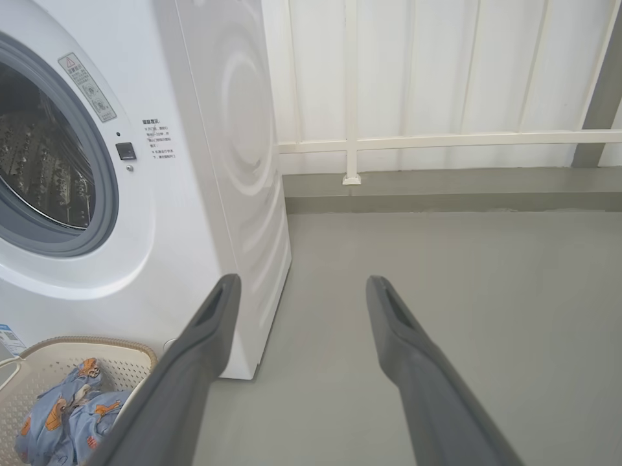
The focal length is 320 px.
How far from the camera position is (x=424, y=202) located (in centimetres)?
112.4

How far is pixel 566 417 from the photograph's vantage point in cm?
50.3

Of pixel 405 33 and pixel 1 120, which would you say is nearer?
pixel 1 120

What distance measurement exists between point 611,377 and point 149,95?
2.756ft

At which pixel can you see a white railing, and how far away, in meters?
(462, 139), 1.115 meters

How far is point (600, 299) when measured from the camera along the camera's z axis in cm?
71.7

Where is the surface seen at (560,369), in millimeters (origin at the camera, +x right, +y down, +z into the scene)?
(451, 248, 578)

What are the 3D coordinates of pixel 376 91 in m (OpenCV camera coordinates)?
(0.224, -0.488, 1.105)

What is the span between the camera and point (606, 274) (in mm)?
783

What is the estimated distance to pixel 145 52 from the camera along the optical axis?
310mm

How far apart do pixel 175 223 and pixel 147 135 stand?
0.383 ft

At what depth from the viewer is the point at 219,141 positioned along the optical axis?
434 mm

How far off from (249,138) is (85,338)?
46.9 cm

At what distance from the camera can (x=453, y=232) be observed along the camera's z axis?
1.004 meters

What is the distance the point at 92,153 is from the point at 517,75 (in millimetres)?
1214

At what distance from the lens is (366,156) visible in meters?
1.284

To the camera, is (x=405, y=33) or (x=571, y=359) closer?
(x=571, y=359)

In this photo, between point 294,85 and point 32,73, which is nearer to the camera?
point 32,73
